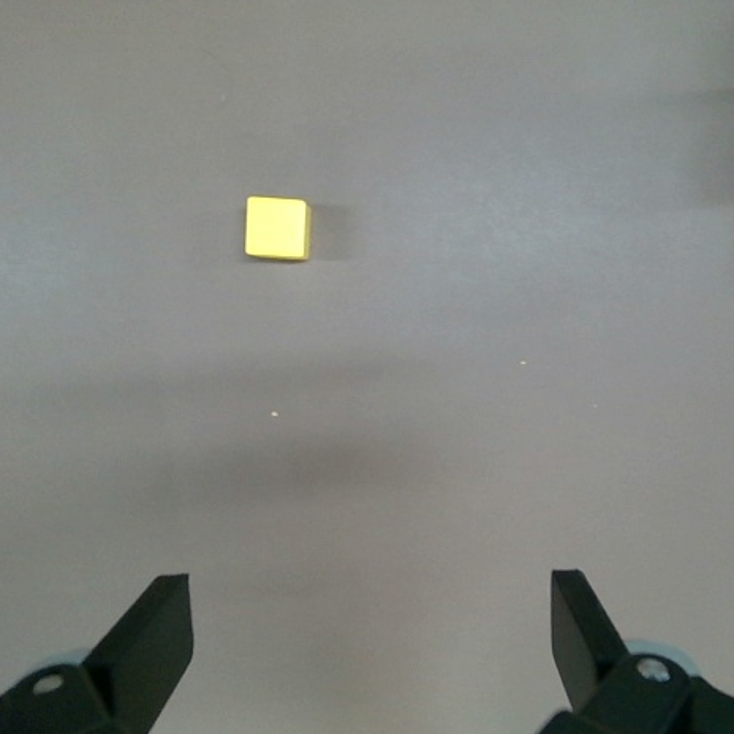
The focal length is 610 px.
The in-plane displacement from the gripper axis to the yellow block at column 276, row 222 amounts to 0.103 m left and 0.135 m up.
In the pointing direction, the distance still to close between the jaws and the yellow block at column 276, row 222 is 0.382 m.
